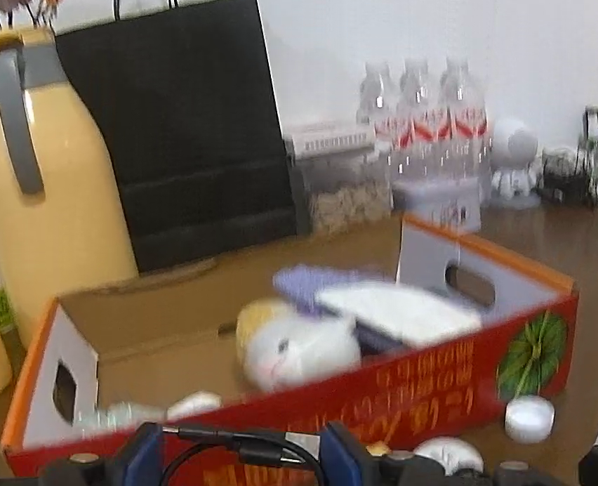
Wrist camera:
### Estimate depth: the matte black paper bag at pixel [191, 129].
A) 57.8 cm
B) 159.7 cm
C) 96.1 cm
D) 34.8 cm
A) 57.8 cm

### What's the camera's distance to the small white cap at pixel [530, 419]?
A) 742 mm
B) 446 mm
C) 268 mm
C) 268 mm

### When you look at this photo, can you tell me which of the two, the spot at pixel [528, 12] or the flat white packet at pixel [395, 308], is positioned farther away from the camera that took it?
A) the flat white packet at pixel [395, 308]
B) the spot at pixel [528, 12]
B) the spot at pixel [528, 12]

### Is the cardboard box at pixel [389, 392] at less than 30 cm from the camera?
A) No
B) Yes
B) Yes

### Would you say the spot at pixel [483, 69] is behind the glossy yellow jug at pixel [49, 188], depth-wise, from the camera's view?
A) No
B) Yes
B) Yes

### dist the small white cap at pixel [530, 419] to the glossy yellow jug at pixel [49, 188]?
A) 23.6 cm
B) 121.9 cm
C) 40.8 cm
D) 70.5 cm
C) 40.8 cm

